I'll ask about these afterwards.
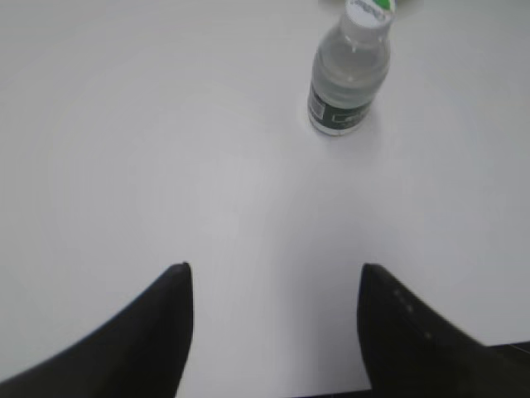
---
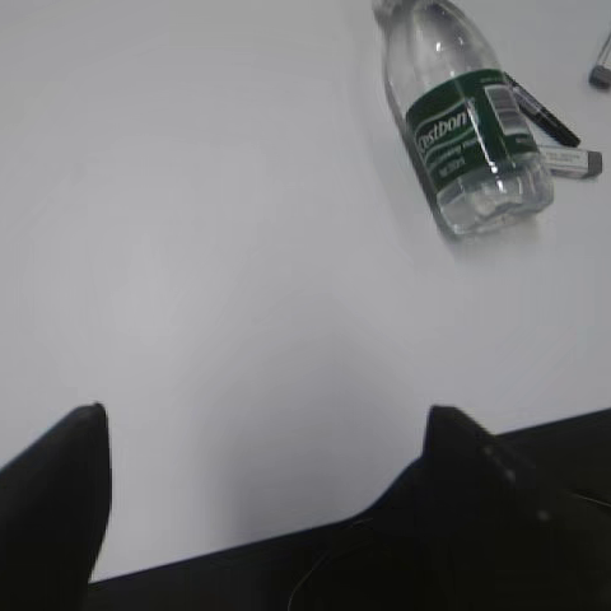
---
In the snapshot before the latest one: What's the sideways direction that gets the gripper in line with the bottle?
right
